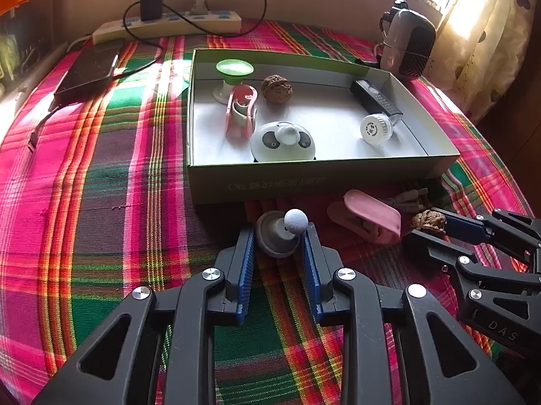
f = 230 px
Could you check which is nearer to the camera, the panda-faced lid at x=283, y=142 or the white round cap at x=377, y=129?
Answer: The panda-faced lid
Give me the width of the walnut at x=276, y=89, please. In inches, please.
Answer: Roughly 1.1 in
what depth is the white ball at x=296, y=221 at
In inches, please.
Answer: Roughly 4.1 in
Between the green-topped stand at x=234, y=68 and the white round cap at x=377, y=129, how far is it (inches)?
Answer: Roughly 5.3 in
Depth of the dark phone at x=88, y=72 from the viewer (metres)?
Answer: Roughly 0.181 m
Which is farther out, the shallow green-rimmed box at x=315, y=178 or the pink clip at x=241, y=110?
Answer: The pink clip
